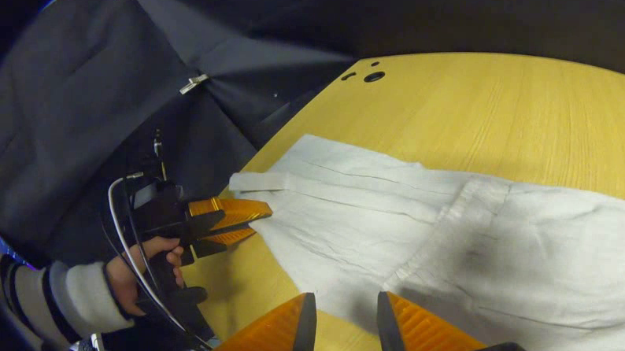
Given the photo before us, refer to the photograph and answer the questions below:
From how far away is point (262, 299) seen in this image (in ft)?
0.974

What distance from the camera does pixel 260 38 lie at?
0.720 metres

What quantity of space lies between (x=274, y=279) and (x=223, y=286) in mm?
115

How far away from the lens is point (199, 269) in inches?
16.52

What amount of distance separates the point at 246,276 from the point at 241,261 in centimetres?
3.6

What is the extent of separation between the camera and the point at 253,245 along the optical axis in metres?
0.377

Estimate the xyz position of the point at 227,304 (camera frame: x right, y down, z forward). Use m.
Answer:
(-0.136, 0.219, 0.325)

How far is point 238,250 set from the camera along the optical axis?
0.389m

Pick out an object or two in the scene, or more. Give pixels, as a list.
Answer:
- wooden worktop (545, 112)
- white trousers (466, 246)

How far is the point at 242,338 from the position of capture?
0.301ft

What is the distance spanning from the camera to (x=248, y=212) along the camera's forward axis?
0.365 metres

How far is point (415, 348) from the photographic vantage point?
0.076 m

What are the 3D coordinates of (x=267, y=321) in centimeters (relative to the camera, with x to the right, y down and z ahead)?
(-2.6, 8.4, 10.8)
